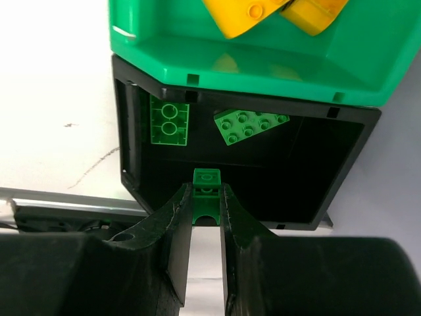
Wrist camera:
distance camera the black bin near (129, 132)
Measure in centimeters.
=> About 21.0 cm.
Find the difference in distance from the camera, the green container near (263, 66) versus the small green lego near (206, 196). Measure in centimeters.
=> Close to 2.4 cm.
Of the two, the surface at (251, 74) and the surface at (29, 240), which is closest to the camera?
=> the surface at (29, 240)
